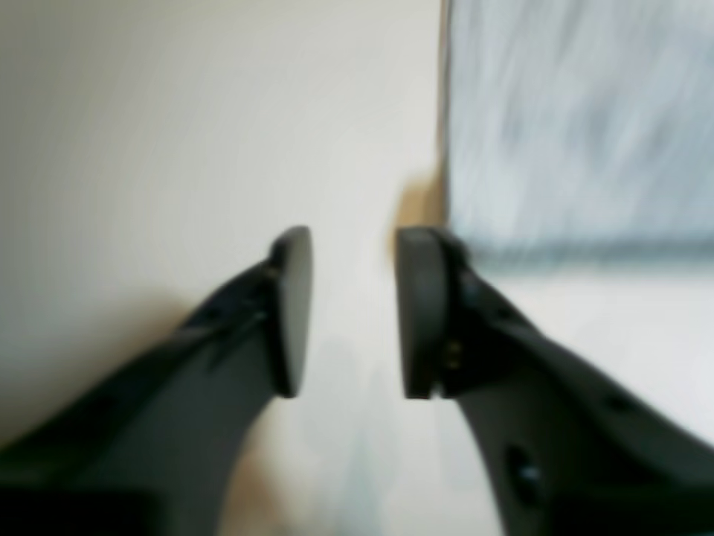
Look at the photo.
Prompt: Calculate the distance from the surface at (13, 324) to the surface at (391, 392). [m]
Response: Roughly 0.22 meters.

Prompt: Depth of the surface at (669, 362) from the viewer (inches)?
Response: Roughly 6 inches.

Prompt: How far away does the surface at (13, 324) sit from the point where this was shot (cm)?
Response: Roughly 24 centimeters.

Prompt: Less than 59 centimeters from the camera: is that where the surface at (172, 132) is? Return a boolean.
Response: True

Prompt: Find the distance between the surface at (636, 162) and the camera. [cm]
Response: Roughly 18 centimeters.

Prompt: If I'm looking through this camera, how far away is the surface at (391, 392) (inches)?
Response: Roughly 7 inches.

